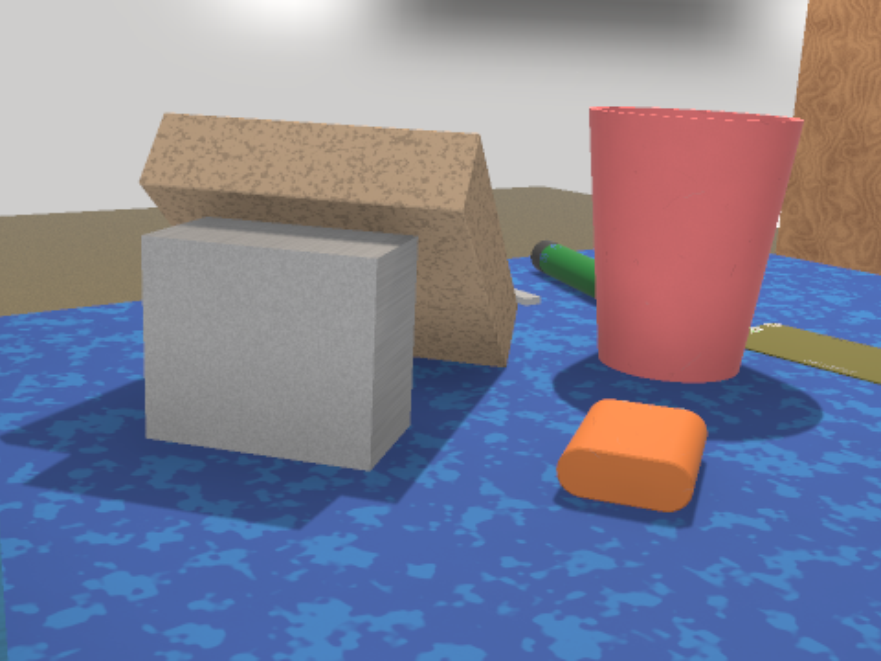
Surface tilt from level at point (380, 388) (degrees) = 90
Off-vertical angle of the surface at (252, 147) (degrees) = 39
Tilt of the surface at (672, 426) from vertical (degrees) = 89
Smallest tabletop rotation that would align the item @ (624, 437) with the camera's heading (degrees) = 18
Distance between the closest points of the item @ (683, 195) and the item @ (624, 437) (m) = 0.059
